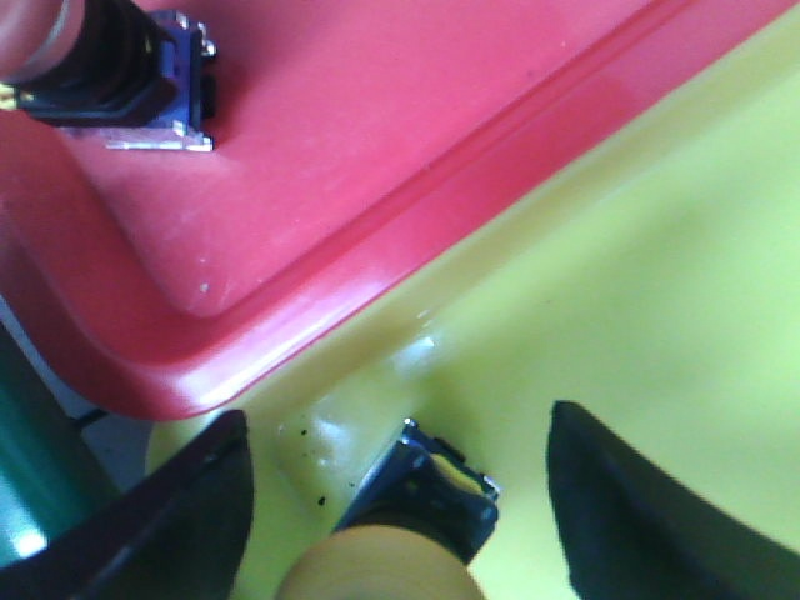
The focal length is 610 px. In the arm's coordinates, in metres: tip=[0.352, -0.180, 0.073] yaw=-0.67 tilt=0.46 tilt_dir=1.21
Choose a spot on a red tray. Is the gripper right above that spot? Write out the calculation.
Red tray: pixel (375, 150)
Spot straight below the gripper: (433, 415)
Error right in the picture: about -0.013 m
Error up in the picture: about 0.075 m
Picture right, in the arm's axes = (cos(yaw), sin(yaw)) = (cos(-0.67), sin(-0.67)) = (0.784, -0.621)
Picture up, in the arm's axes = (-sin(yaw), cos(yaw)) = (0.621, 0.784)
Move = error right * picture right + error up * picture up = -0.013 * (0.784, -0.621) + 0.075 * (0.621, 0.784) = (0.036, 0.067) m
Target = tip + move = (0.352, -0.180) + (0.036, 0.067) = (0.388, -0.113) m
Length of the move = sqrt(0.036^2 + 0.067^2) = 0.076 m
Lined up (within 0.02 m)? 0.076 >= 0.02, so no
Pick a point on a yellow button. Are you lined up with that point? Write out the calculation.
Yellow button: pixel (394, 556)
Spot straight below the gripper: (433, 415)
Error right in the picture: about -0.001 m
Error up in the picture: about -0.012 m
Picture right, in the arm's axes = (cos(yaw), sin(yaw)) = (cos(-0.67), sin(-0.67)) = (0.784, -0.621)
Picture up, in the arm's axes = (-sin(yaw), cos(yaw)) = (0.621, 0.784)
Move = error right * picture right + error up * picture up = -0.001 * (0.784, -0.621) + (-0.012) * (0.621, 0.784) = (-0.008, -0.009) m
Target = tip + move = (0.352, -0.180) + (-0.008, -0.009) = (0.344, -0.189) m
Length of the move = sqrt((-0.008)^2 + (-0.009)^2) = 0.012 m
Lined up (within 0.02 m)? 0.012 < 0.02, so yes
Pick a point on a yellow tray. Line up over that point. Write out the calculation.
Yellow tray: pixel (625, 275)
Spot straight below the gripper: (433, 415)
Error right in the picture: about 0.053 m
Error up in the picture: about 0.037 m
Picture right, in the arm's axes = (cos(yaw), sin(yaw)) = (cos(-0.67), sin(-0.67)) = (0.784, -0.621)
Picture up, in the arm's axes = (-sin(yaw), cos(yaw)) = (0.621, 0.784)
Move = error right * picture right + error up * picture up = 0.053 * (0.784, -0.621) + 0.037 * (0.621, 0.784) = (0.065, -0.004) m
Target = tip + move = (0.352, -0.180) + (0.065, -0.004) = (0.417, -0.184) m
Length of the move = sqrt(0.065^2 + (-0.004)^2) = 0.065 m
Lined up before the move (within 0.02 m)? 0.065 >= 0.02, so no
